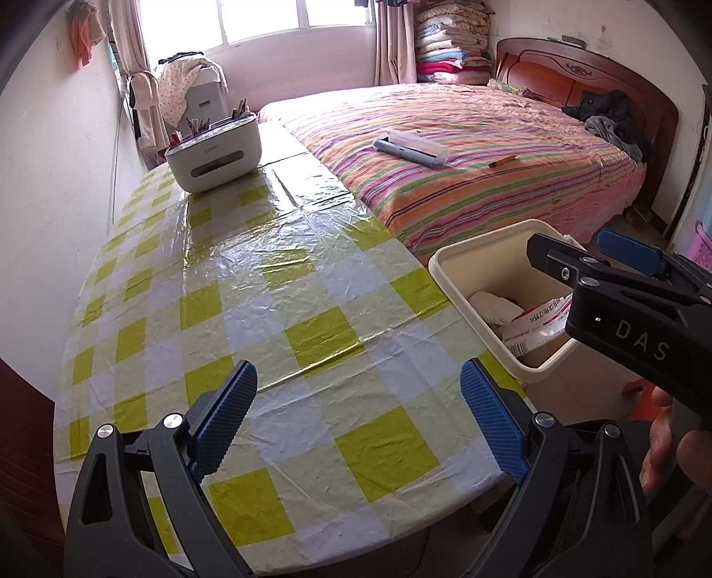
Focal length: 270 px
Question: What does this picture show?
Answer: It shows a bedroom seen past black and blue gripper jaws, with a long covered table beside a bed.

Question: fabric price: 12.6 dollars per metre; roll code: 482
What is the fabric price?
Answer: 12.6 dollars per metre

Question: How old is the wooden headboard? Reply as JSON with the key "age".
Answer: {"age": "can't tell from the photo"}

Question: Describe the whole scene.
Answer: A table with a glossy checked cover runs toward a bright window, next to a bed with a striped cover. Folded bedding is piled up at the far side of the bed, and a bin stands beside the table. Black gripper parts with blue pads and part of a hand are in the foreground.

Question: Compare the point seen at <500, 161> with the yellow-checked tablecloth seen at <266, 311>: which one is closer to the camera?
Answer: The yellow-checked tablecloth

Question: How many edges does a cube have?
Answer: A cube has 12 edges.

